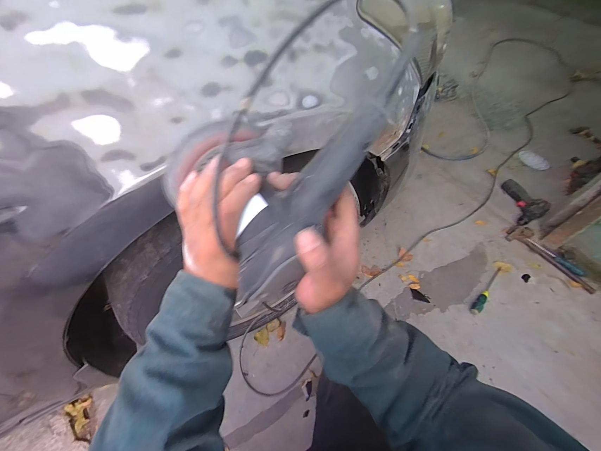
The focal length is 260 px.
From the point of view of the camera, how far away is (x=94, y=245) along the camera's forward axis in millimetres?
308

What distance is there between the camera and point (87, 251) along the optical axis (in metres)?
0.308

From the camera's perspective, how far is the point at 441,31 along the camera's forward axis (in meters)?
0.514

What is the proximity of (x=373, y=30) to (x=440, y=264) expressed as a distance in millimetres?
872

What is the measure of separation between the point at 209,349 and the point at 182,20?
346 mm

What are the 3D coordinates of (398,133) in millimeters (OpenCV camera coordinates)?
(194, -183, 525)

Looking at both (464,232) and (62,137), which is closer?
(62,137)

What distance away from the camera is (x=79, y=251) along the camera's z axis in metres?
0.302

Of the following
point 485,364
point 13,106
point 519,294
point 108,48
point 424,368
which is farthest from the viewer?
point 519,294

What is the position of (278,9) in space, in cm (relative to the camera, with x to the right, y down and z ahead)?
(-2.7, -26.7, 32.8)

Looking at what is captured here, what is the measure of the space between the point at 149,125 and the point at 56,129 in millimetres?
75

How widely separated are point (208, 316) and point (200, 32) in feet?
0.998

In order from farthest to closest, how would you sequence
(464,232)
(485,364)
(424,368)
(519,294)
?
(464,232), (519,294), (485,364), (424,368)

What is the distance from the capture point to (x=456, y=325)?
0.884 metres

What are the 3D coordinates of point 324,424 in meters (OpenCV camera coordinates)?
(0.055, 0.456, 0.608)

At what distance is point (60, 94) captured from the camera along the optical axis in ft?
0.783

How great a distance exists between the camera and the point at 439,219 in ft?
3.635

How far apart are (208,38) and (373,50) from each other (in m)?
0.266

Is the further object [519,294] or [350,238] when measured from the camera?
[519,294]

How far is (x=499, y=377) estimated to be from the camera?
2.616 feet

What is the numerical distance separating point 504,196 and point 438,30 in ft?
3.316

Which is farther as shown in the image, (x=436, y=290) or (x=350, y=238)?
(x=436, y=290)

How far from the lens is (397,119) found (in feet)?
1.621
